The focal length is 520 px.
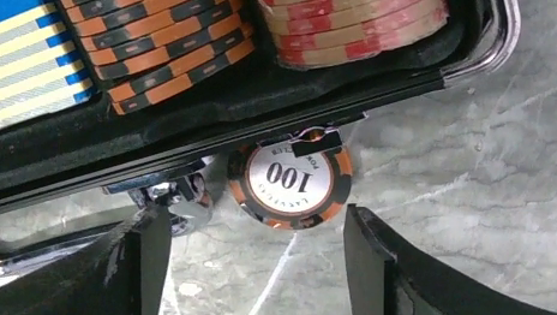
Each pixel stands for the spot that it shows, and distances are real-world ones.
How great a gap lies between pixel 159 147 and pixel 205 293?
3.47 inches

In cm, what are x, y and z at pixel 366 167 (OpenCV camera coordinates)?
(2.8, 0.3, 16.9)

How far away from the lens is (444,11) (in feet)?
0.36

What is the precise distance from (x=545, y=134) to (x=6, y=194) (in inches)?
6.19

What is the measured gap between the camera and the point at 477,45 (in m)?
0.11

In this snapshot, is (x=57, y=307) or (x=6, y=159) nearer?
(x=57, y=307)

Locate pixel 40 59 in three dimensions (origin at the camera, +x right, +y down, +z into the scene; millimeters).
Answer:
(-62, -25, 134)

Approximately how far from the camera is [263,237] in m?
0.19

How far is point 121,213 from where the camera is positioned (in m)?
0.19

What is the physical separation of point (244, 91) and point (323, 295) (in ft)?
0.34

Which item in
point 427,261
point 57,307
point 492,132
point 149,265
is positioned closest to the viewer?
point 57,307

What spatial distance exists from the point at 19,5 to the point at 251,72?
0.06 m

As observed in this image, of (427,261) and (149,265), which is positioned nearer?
(427,261)

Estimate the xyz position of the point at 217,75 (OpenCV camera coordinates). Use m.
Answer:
(-0.015, -0.020, 0.127)

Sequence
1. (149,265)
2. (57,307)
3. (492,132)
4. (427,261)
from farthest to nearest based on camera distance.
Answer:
(492,132) → (149,265) → (427,261) → (57,307)

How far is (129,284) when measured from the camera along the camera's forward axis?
0.11m

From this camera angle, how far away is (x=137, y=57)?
0.11 m

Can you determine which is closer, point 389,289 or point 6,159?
point 389,289

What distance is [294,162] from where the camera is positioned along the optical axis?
16.8 centimetres

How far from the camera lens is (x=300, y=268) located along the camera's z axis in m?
0.19

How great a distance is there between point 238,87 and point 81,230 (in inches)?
4.12

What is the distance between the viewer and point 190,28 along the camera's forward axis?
4.35 inches

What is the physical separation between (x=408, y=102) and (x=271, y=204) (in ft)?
0.18
